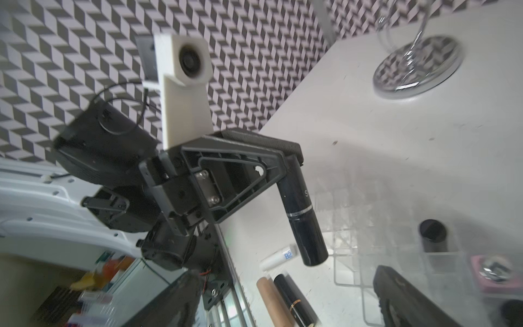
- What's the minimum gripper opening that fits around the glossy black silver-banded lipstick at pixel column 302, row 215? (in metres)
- About 0.018 metres
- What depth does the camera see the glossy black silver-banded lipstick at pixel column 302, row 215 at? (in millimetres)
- About 123 millimetres
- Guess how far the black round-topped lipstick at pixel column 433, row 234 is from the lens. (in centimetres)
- About 16.1 centimetres
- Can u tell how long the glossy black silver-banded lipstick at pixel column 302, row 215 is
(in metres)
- About 0.063 metres
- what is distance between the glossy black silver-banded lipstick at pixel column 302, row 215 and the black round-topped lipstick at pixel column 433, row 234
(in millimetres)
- About 129 millimetres
